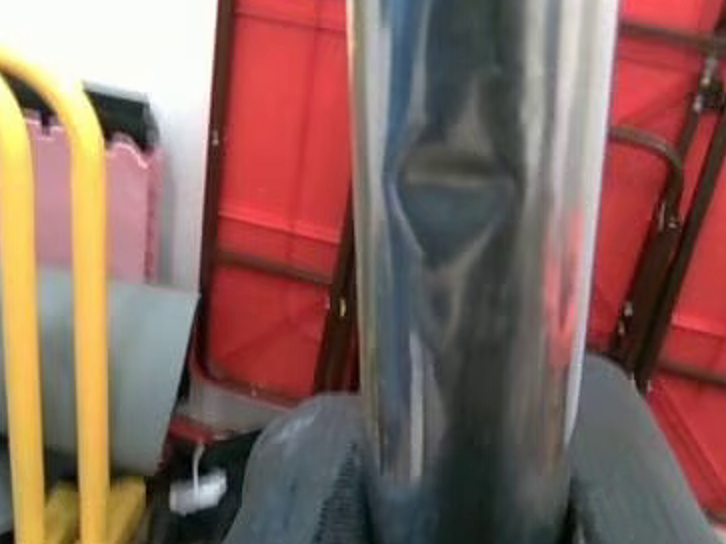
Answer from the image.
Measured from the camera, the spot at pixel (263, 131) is 112 cm away.
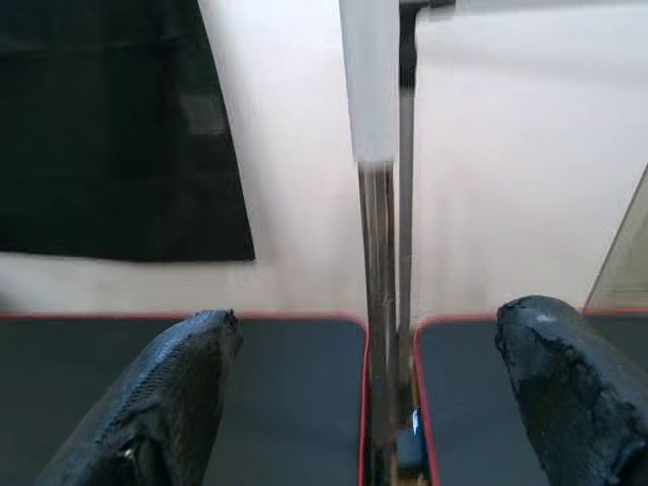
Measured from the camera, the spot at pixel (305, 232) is 86 cm away.
